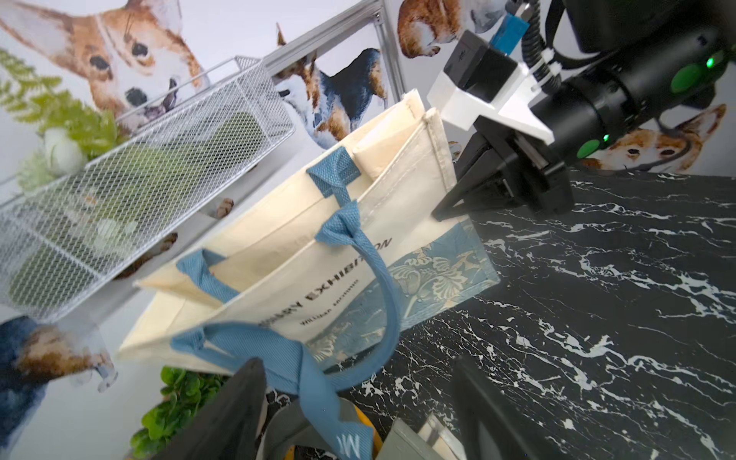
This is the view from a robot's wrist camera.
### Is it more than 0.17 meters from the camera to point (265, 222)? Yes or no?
Yes.

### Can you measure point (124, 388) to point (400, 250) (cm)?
Approximately 52.0 centimeters.

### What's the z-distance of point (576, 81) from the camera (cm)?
Approximately 19.3 centimeters.

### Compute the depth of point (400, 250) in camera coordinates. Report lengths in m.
Approximately 0.273 meters.

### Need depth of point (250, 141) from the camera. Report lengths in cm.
Approximately 39.5 centimeters.

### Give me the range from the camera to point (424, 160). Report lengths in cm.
Approximately 19.0 centimeters.

